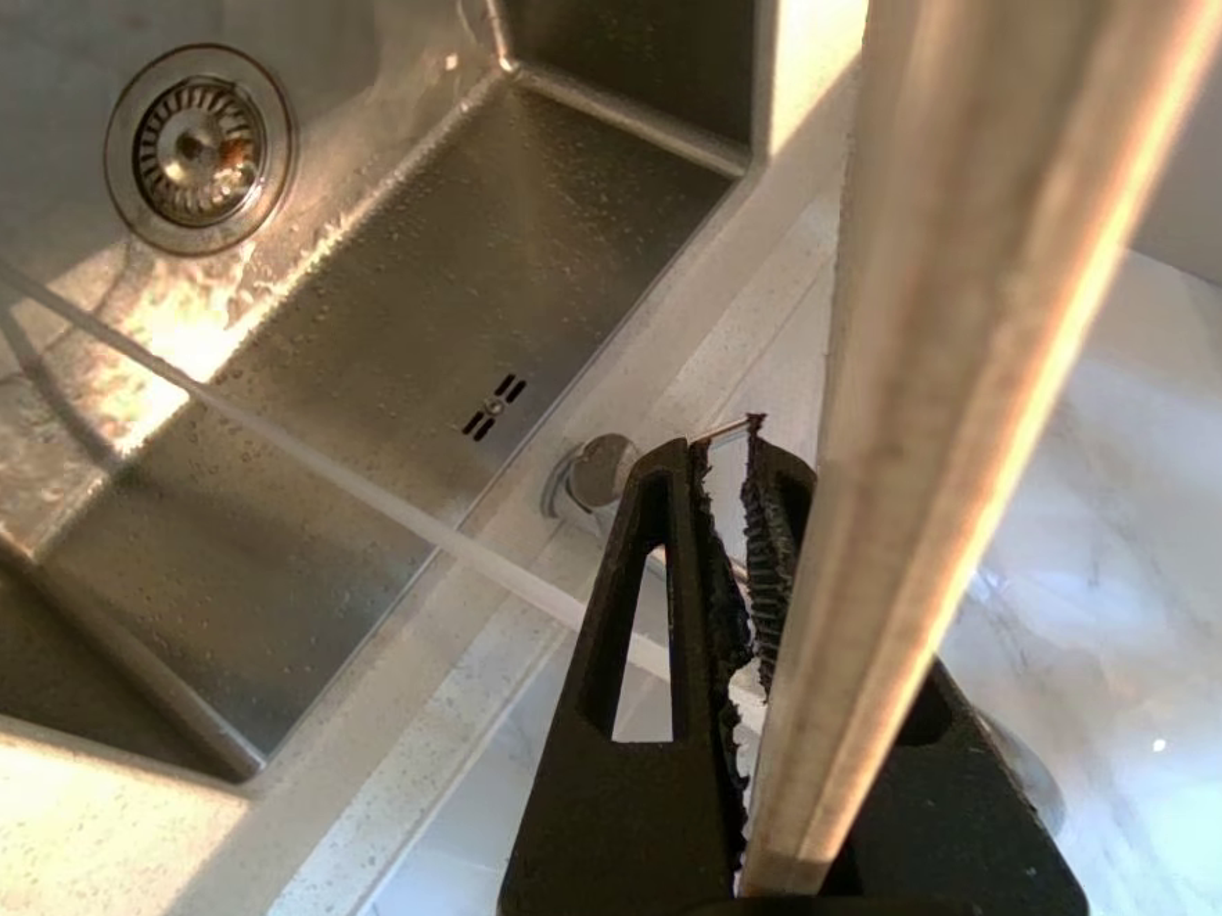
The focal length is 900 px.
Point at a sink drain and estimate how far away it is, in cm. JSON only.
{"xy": [200, 150], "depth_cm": 48.8}
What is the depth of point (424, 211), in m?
0.606
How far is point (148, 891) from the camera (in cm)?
40.3
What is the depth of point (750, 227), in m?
0.631
